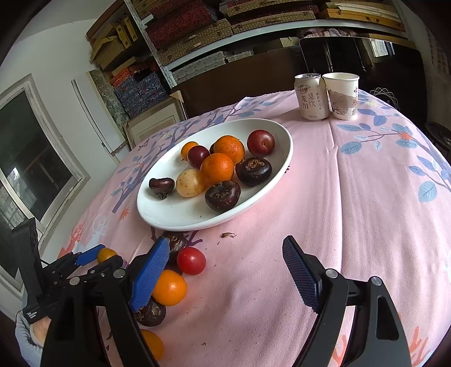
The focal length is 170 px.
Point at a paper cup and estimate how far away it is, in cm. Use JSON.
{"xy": [342, 96], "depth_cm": 21.8}
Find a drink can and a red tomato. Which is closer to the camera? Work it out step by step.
Drink can: pixel (311, 97), depth ~ 25.8 cm
Red tomato: pixel (192, 260), depth ~ 15.3 cm
Compare the depths: 15.3 < 25.8
Answer: red tomato
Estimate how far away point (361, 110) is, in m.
0.243
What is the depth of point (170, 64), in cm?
93.4
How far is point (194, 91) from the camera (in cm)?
104.5
